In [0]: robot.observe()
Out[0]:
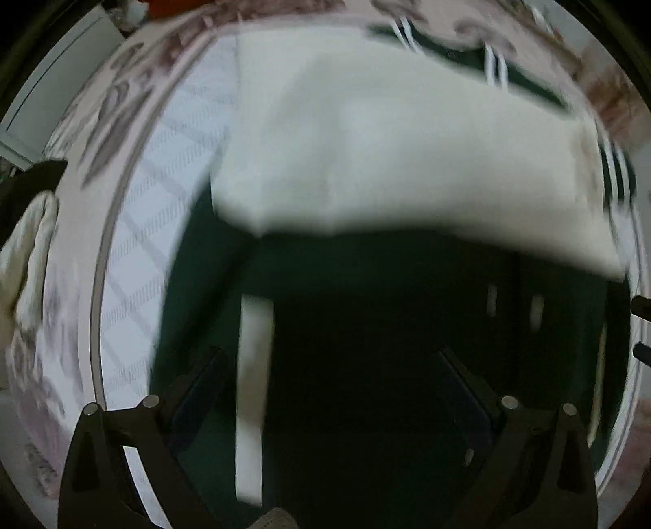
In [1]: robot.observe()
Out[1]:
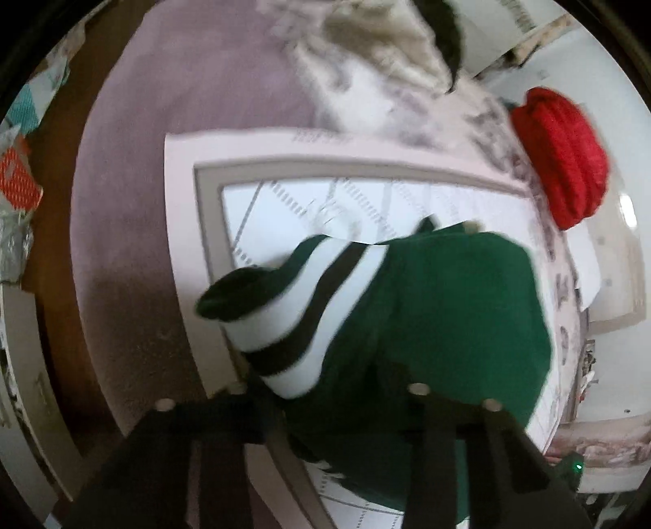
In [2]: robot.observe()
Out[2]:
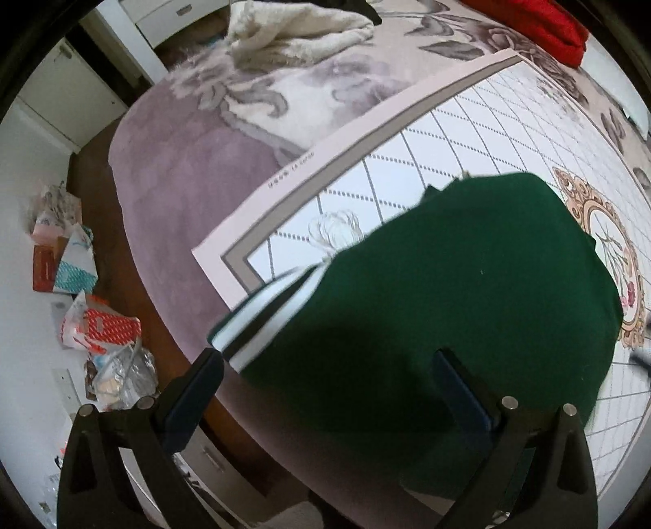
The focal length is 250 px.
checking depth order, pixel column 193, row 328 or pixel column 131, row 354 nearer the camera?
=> pixel column 193, row 328
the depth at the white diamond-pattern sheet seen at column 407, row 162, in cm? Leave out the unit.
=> 24.1
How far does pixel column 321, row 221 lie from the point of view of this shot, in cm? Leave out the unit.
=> 23.7
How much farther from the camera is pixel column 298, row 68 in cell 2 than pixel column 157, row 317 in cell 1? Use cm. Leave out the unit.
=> 16.8
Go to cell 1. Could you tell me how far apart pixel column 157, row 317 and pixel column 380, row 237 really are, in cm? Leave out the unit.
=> 20.4
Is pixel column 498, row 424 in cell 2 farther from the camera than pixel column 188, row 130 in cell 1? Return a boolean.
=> false
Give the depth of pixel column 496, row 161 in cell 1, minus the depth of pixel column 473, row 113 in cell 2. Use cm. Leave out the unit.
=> 23.3
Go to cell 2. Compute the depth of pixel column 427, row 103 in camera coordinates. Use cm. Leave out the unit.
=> 25.9
